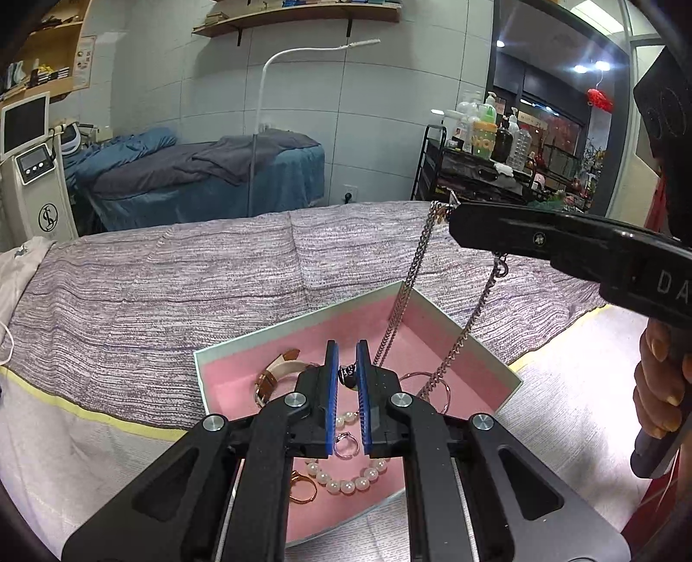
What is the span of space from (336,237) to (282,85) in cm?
130.8

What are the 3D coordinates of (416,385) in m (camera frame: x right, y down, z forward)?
(0.061, 0.091, 0.209)

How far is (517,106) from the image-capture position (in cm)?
302.7

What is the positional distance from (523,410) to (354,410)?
0.151m

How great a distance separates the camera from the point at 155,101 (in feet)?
4.259

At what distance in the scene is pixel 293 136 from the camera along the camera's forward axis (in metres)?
1.022

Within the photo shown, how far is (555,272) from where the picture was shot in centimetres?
38.8

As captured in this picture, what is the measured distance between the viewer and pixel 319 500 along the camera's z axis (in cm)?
12.9

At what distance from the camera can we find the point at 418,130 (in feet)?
3.821

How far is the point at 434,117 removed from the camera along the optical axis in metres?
1.105

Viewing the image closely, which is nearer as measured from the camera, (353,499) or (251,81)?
(353,499)

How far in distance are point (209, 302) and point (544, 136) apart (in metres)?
5.264

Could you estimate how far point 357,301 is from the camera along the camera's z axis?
0.232 metres

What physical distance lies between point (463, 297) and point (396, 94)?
1237 mm

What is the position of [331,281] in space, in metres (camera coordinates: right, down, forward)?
(-0.016, 0.002, 0.322)

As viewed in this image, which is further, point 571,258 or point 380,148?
point 380,148

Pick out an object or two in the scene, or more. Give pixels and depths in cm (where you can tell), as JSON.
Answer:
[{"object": "striped bedspread", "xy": [172, 282], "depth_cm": 29.5}, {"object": "gold ring", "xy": [302, 489]}, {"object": "pink-stoned ring", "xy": [346, 445]}, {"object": "thin bangle", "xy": [445, 389]}, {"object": "small dark charm", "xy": [349, 374]}, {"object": "pearl bracelet", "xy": [346, 484]}]

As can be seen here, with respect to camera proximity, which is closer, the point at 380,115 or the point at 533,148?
the point at 380,115
